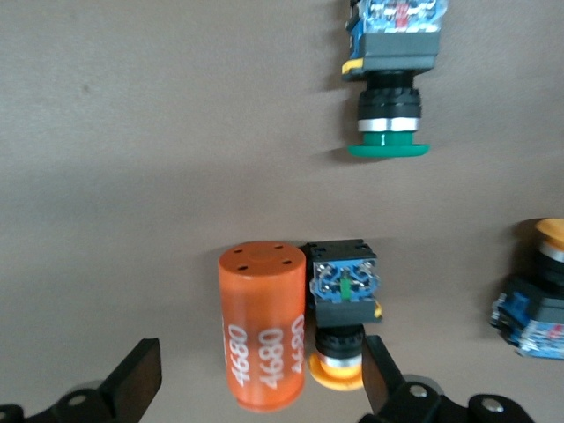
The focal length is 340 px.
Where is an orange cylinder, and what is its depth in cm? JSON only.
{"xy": [261, 273], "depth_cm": 16.5}
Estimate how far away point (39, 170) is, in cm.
17.6
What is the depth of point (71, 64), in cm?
16.3
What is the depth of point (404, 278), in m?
0.207
